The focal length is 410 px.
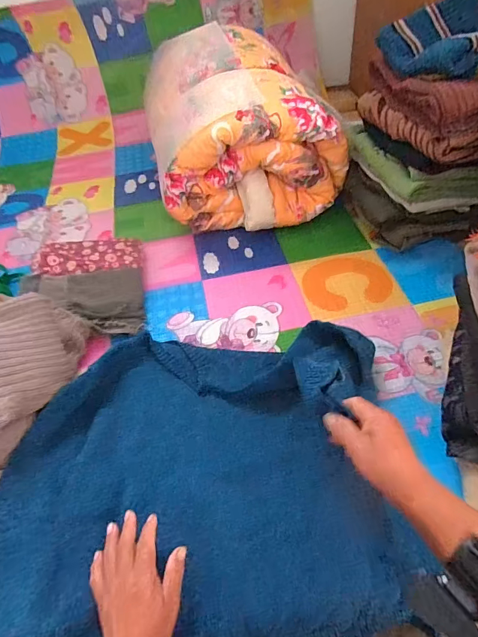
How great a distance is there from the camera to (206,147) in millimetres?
881

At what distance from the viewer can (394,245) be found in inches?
37.57

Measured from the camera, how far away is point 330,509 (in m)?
0.556

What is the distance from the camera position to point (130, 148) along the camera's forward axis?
1449mm

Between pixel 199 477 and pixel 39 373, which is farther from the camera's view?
pixel 39 373

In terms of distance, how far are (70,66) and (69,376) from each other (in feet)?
4.489

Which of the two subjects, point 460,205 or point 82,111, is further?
point 82,111

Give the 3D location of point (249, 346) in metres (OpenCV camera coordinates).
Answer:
(0.020, 0.054, 0.797)

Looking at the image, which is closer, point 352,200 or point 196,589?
point 196,589

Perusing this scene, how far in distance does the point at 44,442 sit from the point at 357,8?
5.752 ft

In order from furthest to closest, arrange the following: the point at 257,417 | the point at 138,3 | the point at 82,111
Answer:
the point at 82,111
the point at 138,3
the point at 257,417

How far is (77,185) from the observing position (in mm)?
1300

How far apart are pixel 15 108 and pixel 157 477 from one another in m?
1.582

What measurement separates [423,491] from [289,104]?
816 mm

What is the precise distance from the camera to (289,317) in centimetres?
83.2

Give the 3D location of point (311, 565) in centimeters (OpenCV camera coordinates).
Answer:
(9.3, 31.5, 52.7)

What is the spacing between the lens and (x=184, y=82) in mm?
1042

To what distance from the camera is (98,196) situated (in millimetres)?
1248

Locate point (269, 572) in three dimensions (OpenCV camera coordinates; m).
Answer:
(0.038, 0.323, 0.525)

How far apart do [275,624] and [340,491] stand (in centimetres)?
17.5

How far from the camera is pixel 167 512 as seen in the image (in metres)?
0.571

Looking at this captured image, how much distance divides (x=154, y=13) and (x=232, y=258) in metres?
1.081

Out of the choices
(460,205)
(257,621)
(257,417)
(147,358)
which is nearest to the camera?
(257,621)
